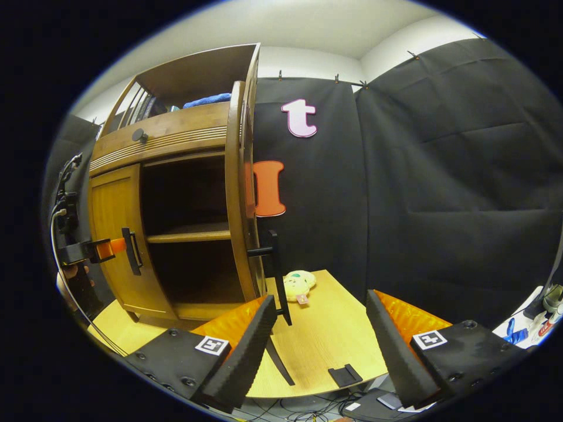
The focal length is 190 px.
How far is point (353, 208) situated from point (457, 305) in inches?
34.54

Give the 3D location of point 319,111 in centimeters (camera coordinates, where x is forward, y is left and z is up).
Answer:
(105.1, -22.0, 75.0)

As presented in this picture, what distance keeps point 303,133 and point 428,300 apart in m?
1.285

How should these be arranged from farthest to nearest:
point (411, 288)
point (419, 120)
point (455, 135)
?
1. point (411, 288)
2. point (419, 120)
3. point (455, 135)

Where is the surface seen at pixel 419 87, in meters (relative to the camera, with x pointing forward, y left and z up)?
(0.560, -0.663, 0.755)

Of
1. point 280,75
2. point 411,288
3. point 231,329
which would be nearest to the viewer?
point 231,329

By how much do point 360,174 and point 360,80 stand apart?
0.957m

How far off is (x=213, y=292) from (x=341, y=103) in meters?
1.447

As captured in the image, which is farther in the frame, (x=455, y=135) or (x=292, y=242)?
(x=292, y=242)

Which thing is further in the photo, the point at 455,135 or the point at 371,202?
the point at 371,202

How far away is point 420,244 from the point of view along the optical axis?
712 millimetres

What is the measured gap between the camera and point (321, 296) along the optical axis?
0.752 metres

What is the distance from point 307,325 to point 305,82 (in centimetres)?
157.7

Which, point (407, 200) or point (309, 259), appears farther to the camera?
point (309, 259)

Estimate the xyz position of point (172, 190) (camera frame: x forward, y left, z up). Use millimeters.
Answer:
(825, 558, 119)

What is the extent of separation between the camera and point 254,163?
106.5 cm

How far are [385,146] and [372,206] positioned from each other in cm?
43.9

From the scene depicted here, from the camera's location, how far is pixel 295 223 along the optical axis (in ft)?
3.639

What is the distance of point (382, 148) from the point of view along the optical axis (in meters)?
0.964

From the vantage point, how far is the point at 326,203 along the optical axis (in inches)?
43.42

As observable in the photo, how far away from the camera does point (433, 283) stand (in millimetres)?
595

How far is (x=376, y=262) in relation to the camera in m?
1.027

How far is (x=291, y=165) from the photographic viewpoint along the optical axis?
1.077 metres
